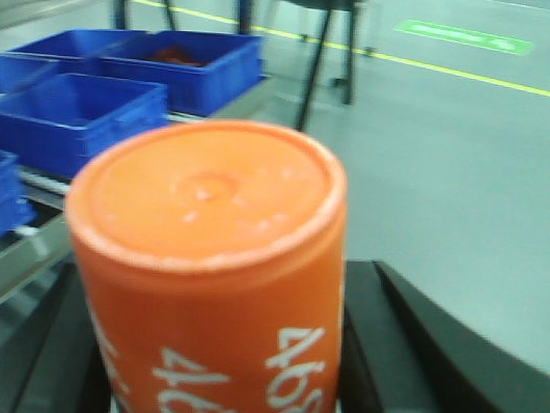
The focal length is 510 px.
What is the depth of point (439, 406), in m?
0.103
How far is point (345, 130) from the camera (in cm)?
301.4
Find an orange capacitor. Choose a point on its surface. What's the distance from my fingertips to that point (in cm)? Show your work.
Where the fingertips would meet: pixel (218, 283), depth ≈ 12.0 cm
Orange capacitor: pixel (208, 225), depth ≈ 7.8 cm
Forward = object depth - fingertip depth = 7.8 - 12.0 = -4.2 cm
Right of the fingertips ≈ -0.2 cm
Down from the fingertips ≈ -1.9 cm
Distance = sqrt(forward^2 + right^2 + down^2) = sqrt((-4.2)^2 + (-0.2)^2 + (-1.9)^2) = 4.6 cm
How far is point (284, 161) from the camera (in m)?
0.091
